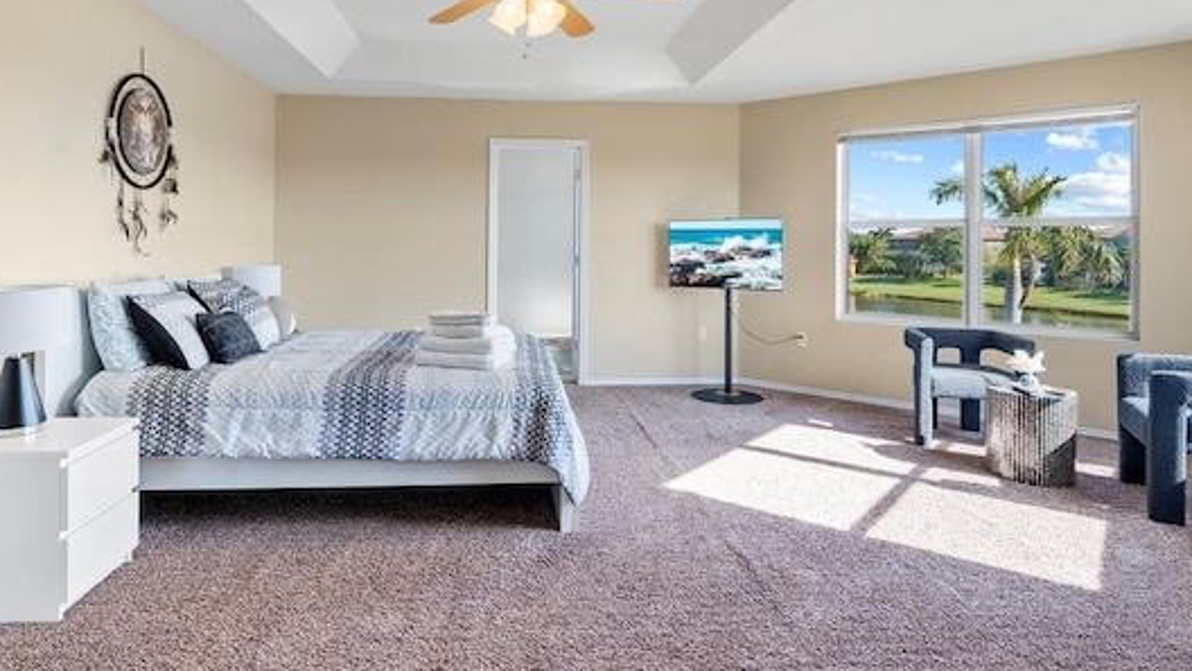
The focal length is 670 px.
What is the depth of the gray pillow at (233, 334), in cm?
320.7
